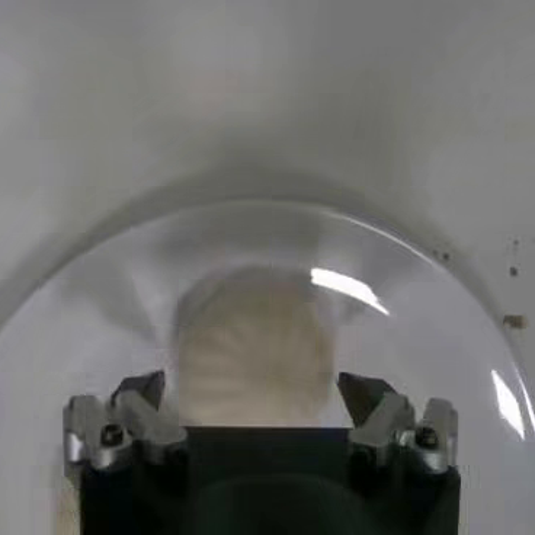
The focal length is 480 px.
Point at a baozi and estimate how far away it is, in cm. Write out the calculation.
Pixel: (253, 351)
Edges: (176, 347), (332, 347)
Size in pixels = 332 - 176 = 156 px
True size ≈ 8.1 cm
Depth = focal length × true size / size in pixels = 480 × 8.1 / 156 = 24.9 cm
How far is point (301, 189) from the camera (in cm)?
25.9
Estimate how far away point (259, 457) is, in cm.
14.8
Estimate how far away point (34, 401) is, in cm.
22.6
